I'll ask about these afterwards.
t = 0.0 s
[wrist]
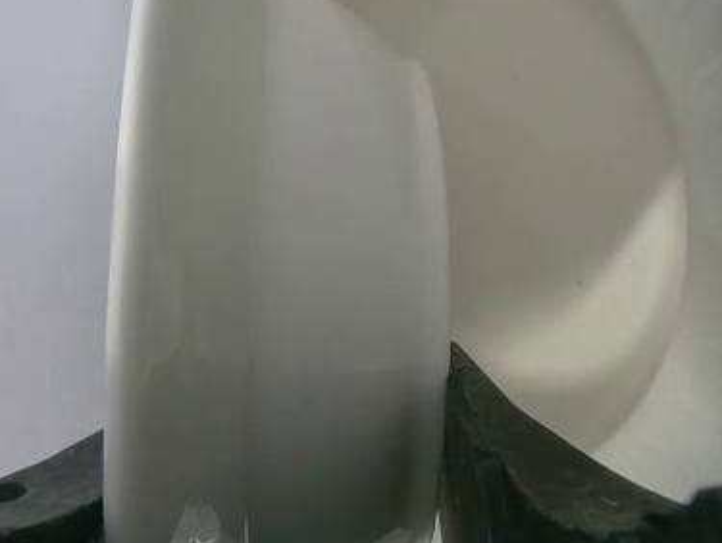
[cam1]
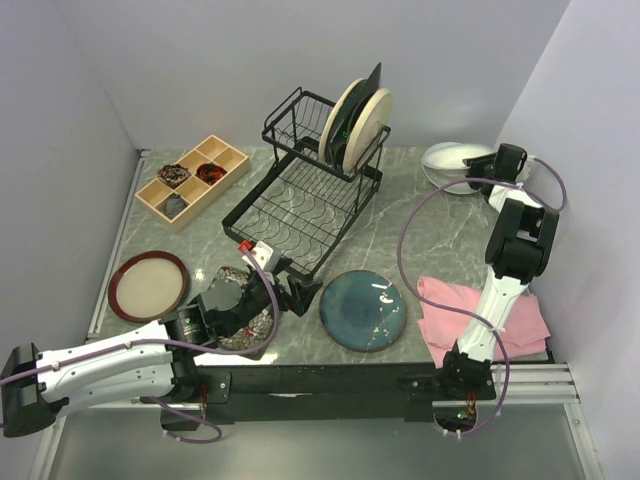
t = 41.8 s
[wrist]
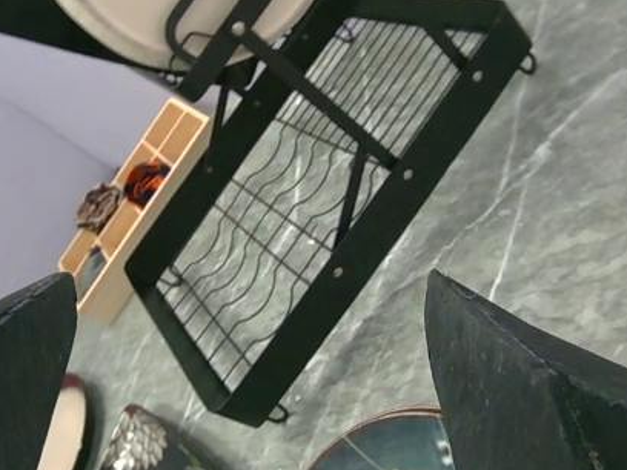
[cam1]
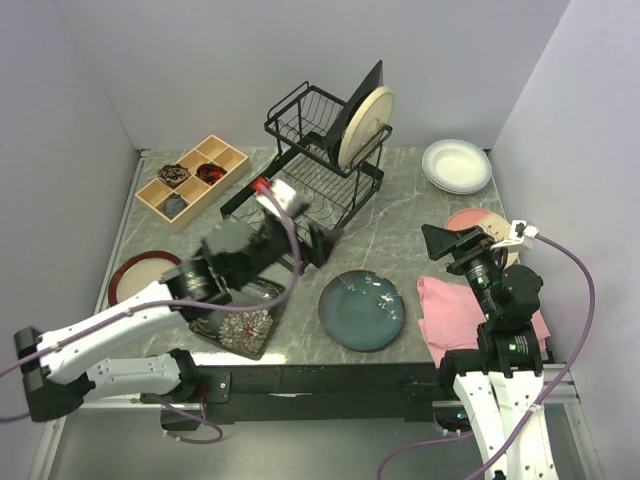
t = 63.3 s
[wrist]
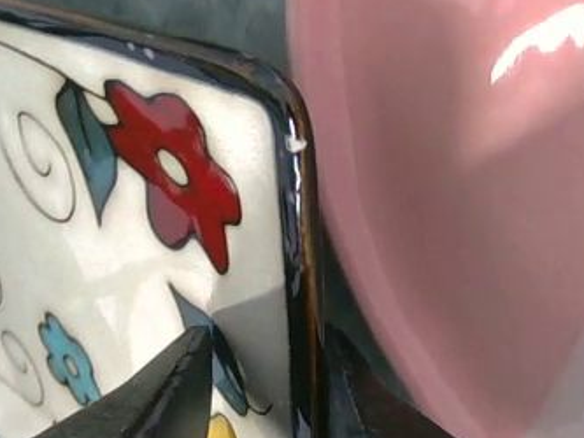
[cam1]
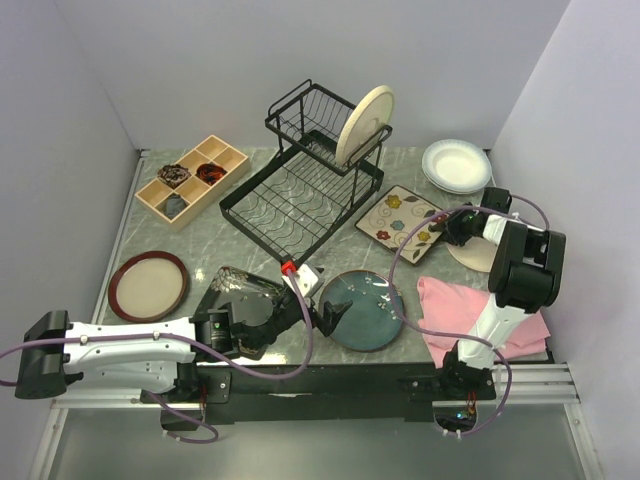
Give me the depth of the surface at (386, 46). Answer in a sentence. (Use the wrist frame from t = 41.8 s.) By my estimate, the surface at (386, 46) is 673mm from the camera.
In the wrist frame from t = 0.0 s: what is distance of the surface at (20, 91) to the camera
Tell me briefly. The surface at (20, 91) lies at roughly 259mm from the camera.
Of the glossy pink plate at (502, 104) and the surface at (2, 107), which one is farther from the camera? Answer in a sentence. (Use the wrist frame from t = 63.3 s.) Of the pair the surface at (2, 107) and the glossy pink plate at (502, 104), the one farther out is the surface at (2, 107).
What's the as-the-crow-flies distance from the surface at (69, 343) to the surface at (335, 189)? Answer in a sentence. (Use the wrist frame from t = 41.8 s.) From the surface at (69, 343) to the surface at (335, 189) it is 490mm.
